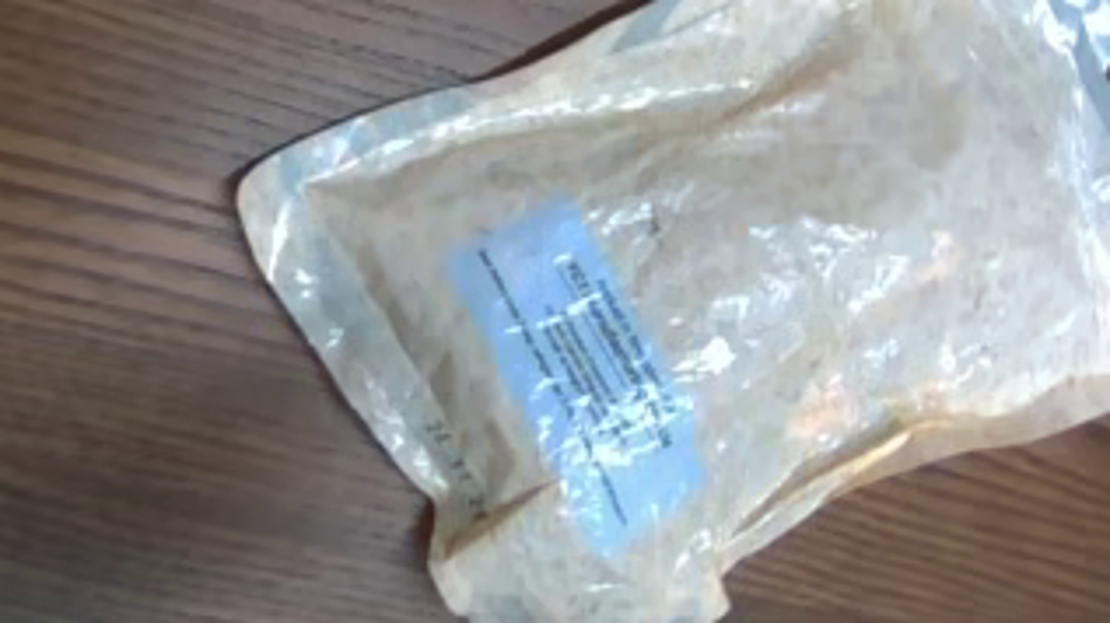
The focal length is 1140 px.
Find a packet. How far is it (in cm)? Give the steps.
Position in the image: (744, 260)
Endpoints: (648, 4), (883, 474)
Size in pixels = sqrt((883 - 648)^2 + (474 - 4)^2) = 525 px
Actual size ≈ 13.1 cm
Distance = focal length * actual size / size in pixels = 1140 * 13.1 / 525 = 28.4 cm
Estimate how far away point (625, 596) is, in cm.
26.5
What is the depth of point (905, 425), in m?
0.284
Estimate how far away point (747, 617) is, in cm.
30.0
